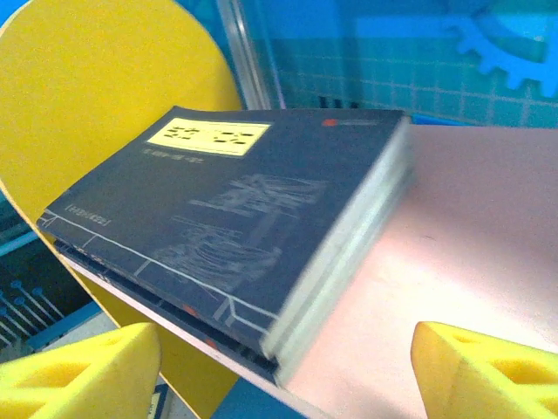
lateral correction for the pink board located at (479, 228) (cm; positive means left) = -8.4
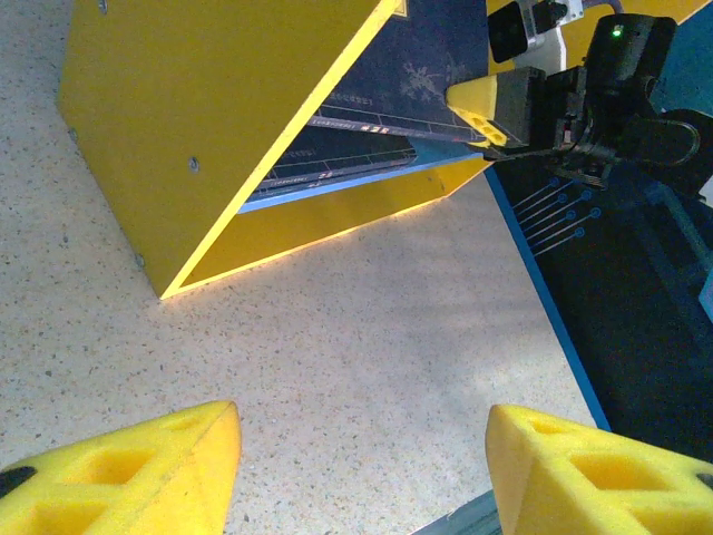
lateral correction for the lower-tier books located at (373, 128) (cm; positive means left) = -0.6
